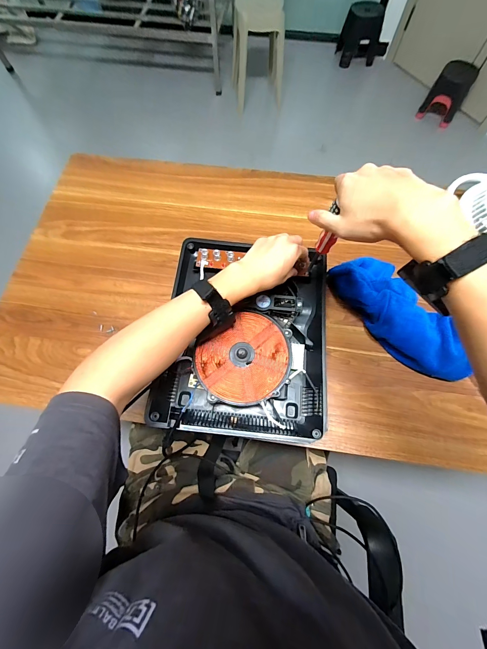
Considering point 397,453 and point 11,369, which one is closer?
point 397,453

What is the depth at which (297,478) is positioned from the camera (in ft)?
1.947

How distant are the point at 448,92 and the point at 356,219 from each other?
2.389 meters

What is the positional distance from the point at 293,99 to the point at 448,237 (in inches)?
92.88

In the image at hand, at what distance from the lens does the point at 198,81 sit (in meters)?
1.907

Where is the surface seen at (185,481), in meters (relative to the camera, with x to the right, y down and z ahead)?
(-0.124, 0.337, 0.607)

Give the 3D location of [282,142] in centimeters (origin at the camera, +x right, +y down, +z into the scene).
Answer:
(26.6, -124.7, 193.8)

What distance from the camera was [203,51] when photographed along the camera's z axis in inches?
71.40

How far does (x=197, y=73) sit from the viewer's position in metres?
1.886

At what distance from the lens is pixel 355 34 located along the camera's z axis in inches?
76.54

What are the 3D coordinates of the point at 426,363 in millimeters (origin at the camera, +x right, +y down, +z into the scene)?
(307, 66, 476)

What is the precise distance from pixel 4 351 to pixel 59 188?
0.380 meters

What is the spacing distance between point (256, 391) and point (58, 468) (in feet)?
0.888

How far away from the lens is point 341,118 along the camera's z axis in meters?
1.991

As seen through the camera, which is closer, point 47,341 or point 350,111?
point 47,341

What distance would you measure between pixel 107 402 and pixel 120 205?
507mm

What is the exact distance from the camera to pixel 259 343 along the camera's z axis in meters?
0.471

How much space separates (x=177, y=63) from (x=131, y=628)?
101.27 inches

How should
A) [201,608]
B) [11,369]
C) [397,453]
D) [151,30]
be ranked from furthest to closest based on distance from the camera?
[151,30] > [11,369] > [397,453] > [201,608]

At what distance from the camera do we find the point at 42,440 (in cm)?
25.8

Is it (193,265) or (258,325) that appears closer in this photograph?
(258,325)

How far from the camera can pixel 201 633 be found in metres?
0.198

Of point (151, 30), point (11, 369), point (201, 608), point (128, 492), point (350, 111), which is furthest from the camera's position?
point (350, 111)
